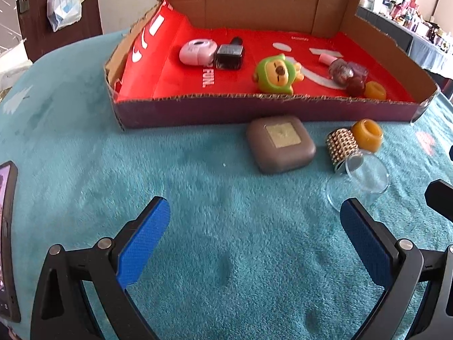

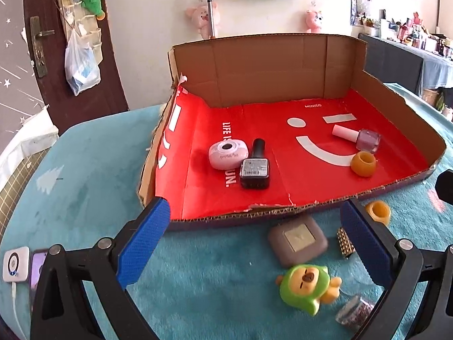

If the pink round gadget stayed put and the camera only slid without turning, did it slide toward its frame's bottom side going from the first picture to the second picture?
no
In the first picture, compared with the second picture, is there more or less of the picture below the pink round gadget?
more
